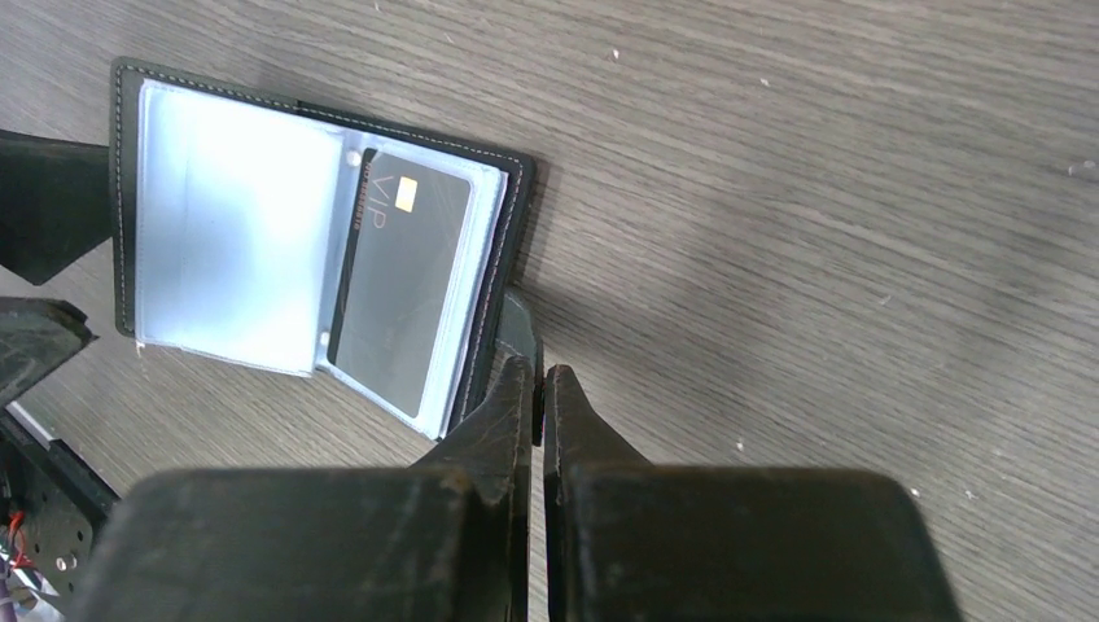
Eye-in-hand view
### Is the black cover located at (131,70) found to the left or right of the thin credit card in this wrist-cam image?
left

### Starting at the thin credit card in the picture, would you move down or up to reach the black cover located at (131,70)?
up

